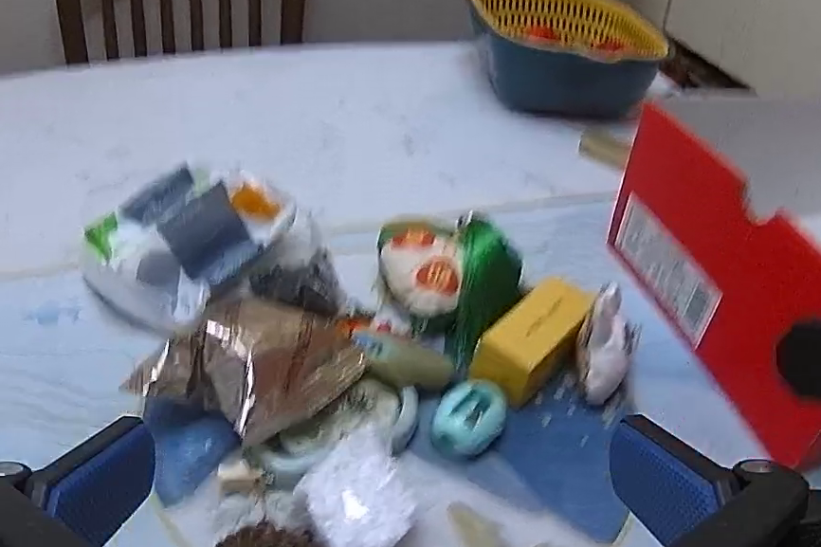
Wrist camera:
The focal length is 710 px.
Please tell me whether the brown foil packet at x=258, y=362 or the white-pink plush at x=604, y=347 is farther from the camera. the white-pink plush
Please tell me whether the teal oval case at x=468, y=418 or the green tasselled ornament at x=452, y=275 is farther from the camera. the green tasselled ornament
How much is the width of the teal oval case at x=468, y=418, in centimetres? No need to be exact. 4 cm
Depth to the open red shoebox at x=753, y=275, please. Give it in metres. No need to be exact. 0.33 m
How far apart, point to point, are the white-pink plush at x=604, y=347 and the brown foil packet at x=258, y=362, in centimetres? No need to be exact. 17 cm
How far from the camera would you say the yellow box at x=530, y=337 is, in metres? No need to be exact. 0.35 m
